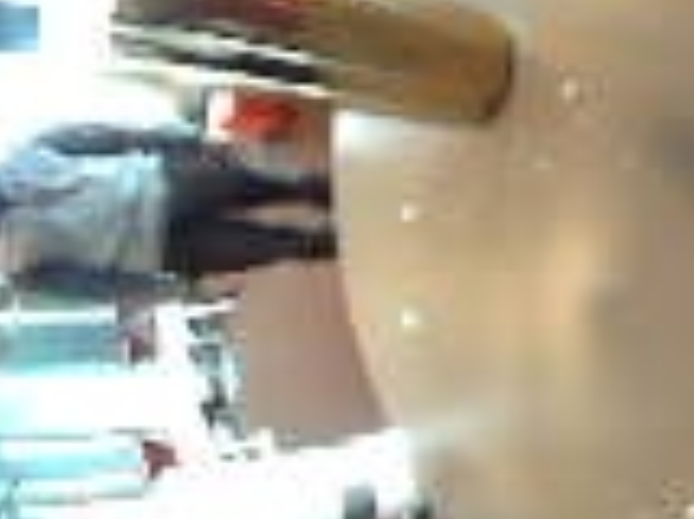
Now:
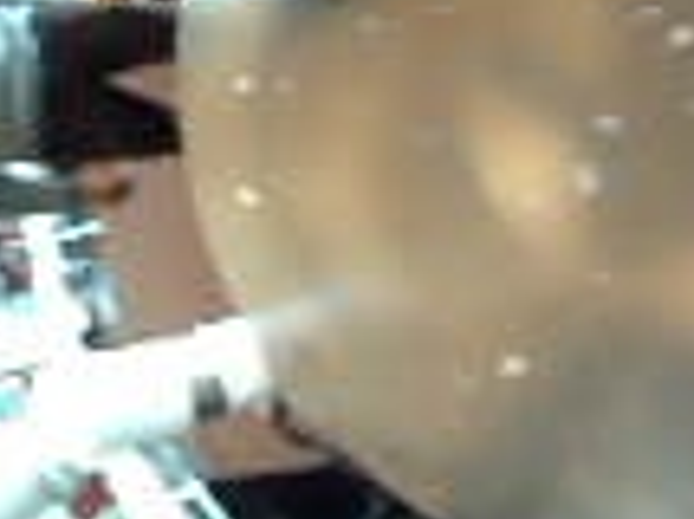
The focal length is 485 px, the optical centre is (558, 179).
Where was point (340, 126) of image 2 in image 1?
[505, 254]
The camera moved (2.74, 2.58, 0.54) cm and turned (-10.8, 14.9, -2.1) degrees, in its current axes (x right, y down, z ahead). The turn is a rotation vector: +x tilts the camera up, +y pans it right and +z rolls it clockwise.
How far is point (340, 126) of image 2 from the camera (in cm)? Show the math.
In image 1: (505, 254)
Lens distortion: too large to triangulate
Estimated depth ≈ 34.4 cm
